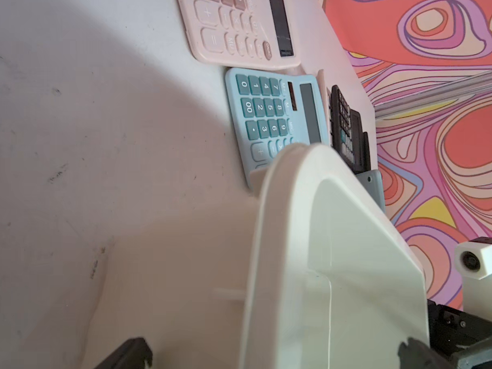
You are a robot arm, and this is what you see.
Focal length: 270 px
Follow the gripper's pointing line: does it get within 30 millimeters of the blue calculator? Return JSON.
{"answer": false}
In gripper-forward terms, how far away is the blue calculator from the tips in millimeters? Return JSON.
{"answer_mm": 260}
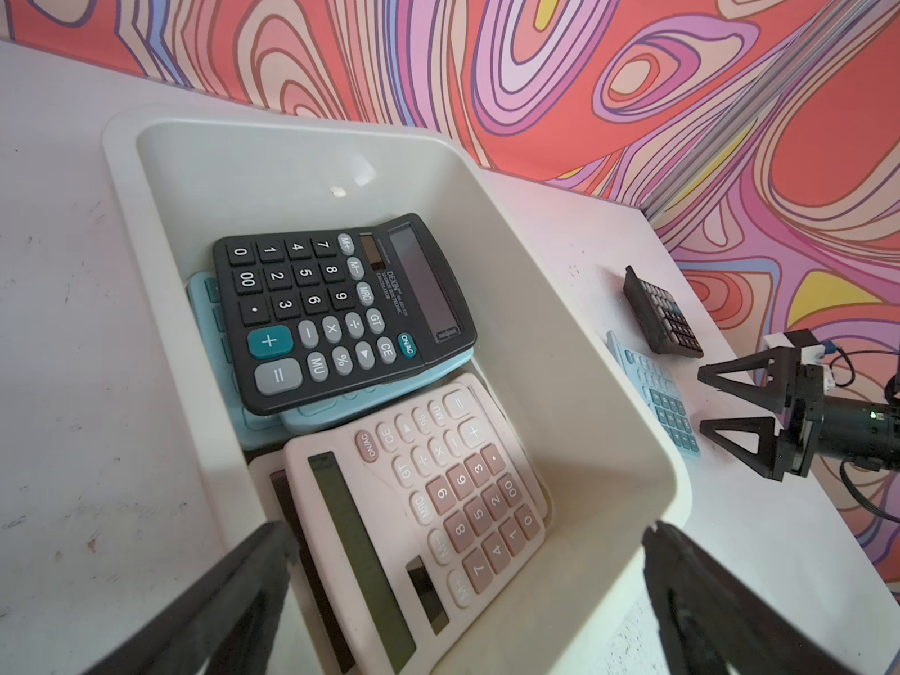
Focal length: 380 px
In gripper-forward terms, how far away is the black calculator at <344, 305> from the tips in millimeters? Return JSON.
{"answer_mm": 164}
